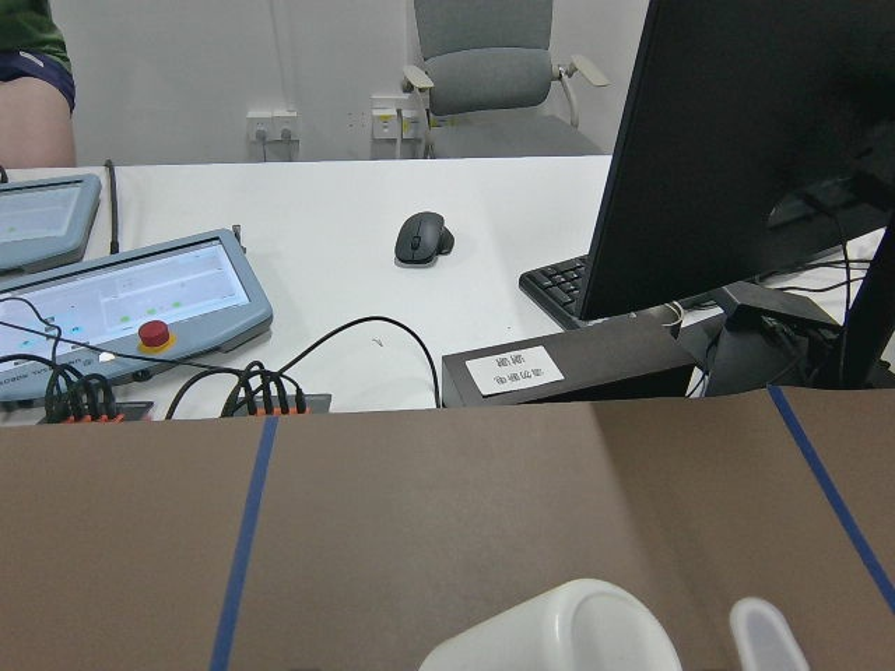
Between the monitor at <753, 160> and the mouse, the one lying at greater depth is the mouse.
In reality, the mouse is 7.9cm wide.
